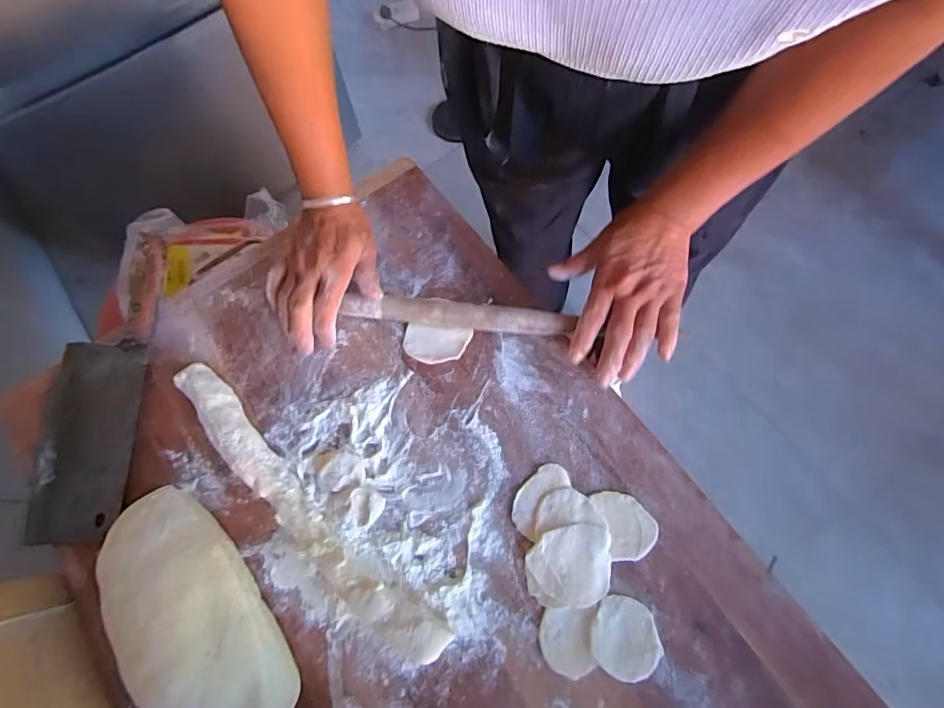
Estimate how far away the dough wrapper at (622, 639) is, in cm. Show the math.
Endpoints: (627, 596), (627, 683)
Real span ≈ 6.9 cm
Span in the image = 683 - 596 = 87 px
Focal length ≈ 510 px
Distance = focal length * real span / span in the image = 510 * 6.9 / 87 = 40.4 cm
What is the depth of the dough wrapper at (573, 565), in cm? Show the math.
Endpoints: (524, 565), (611, 565)
Real span ≈ 7.1 cm
Span in the image = 611 - 524 = 87 px
Distance = focal length * real span / span in the image = 510 * 7.1 / 87 = 41.6 cm
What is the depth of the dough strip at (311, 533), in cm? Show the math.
Endpoints: (177, 374), (436, 660)
Real span ≈ 33.2 cm
Span in the image = sqrt((436 - 177)^2 + (660 - 374)^2) = 386 px
Distance = focal length * real span / span in the image = 510 * 33.2 / 386 = 43.9 cm
